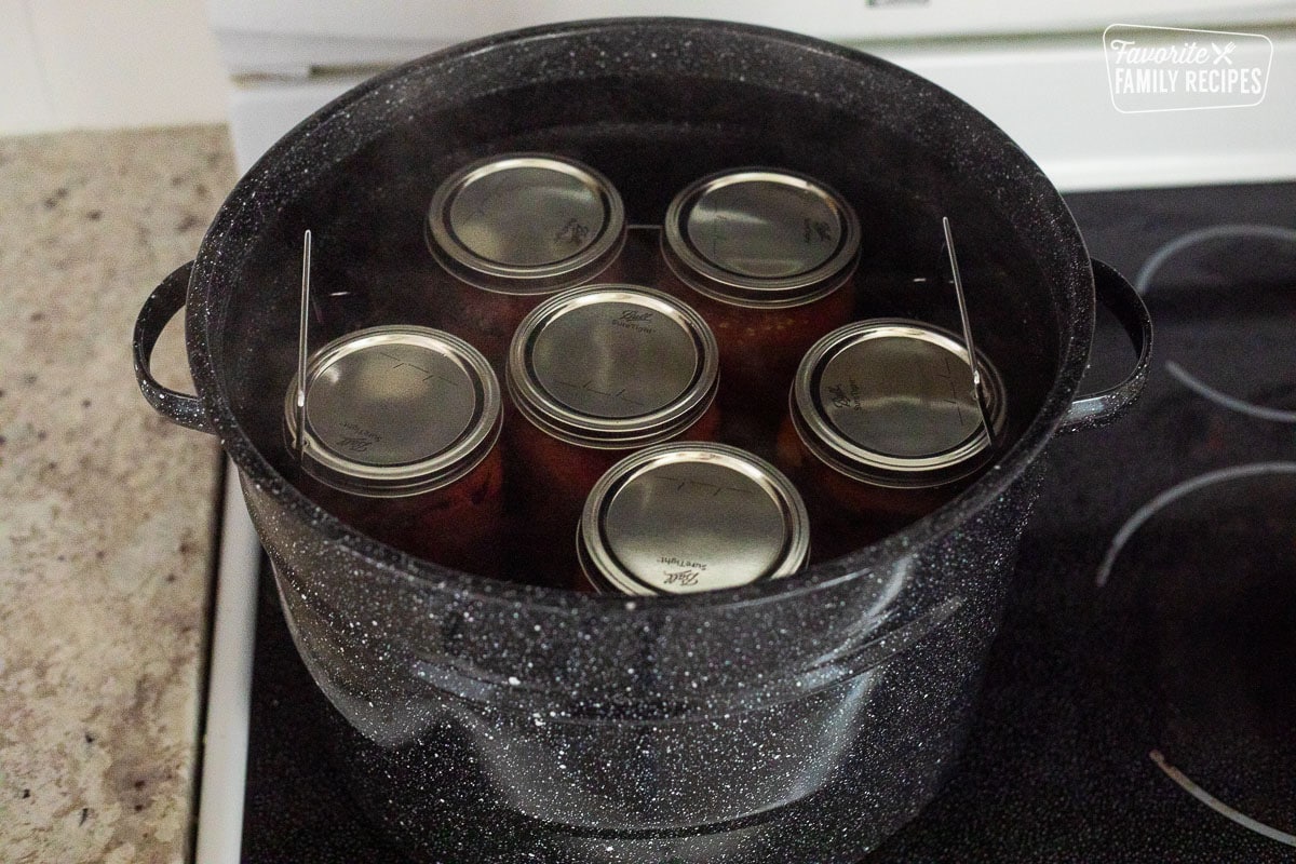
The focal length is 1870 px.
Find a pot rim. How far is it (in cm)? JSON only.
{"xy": [698, 599], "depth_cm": 63.1}
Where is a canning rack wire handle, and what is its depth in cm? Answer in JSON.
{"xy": [304, 348], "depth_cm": 77.4}
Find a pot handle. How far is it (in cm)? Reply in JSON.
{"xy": [1142, 346], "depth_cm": 74.2}
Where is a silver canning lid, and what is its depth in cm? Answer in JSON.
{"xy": [691, 522], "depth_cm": 73.9}
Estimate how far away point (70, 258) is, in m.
1.022
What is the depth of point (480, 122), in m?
0.870
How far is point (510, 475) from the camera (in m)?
0.786
